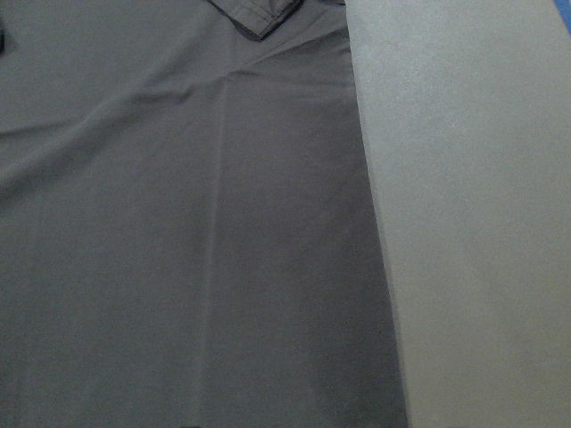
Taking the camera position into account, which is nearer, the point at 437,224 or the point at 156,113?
the point at 437,224

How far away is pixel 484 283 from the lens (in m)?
0.27

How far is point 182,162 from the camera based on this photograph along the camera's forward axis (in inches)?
13.66

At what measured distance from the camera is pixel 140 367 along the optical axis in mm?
300

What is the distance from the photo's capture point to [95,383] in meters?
0.30

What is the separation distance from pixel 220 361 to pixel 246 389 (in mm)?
26

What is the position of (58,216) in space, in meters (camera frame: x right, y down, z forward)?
(-0.199, 0.003, 0.360)

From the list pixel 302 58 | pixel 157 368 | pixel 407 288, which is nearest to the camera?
pixel 407 288

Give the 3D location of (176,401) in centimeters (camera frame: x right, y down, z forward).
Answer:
(-7.7, 13.2, 28.7)

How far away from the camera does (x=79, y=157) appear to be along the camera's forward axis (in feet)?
1.23

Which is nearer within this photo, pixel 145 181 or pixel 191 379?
pixel 191 379

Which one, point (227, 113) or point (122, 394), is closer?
point (122, 394)

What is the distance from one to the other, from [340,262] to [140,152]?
200mm

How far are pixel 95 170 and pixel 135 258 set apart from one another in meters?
0.10

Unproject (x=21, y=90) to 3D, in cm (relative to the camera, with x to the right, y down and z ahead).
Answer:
(-27.0, -12.5, 41.9)

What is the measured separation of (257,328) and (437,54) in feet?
0.82

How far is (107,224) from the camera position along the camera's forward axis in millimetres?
345

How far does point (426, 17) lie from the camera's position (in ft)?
1.10

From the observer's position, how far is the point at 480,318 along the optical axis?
0.26 metres

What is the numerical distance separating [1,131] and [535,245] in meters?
0.48

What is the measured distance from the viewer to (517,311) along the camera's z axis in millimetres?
255

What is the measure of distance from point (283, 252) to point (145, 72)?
0.734 ft

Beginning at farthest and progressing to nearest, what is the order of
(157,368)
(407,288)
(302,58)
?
(302,58) > (157,368) > (407,288)
